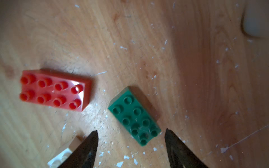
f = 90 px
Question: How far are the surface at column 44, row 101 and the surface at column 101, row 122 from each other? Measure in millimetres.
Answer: ~66 mm

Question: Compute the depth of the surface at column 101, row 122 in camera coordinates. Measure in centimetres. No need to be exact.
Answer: ~13 cm

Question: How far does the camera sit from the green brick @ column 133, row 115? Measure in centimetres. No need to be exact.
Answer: ~11 cm

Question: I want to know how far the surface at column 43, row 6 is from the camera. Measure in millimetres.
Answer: ~104 mm

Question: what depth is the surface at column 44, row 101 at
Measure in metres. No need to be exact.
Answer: ~0.10 m

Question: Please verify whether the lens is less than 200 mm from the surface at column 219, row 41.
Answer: yes

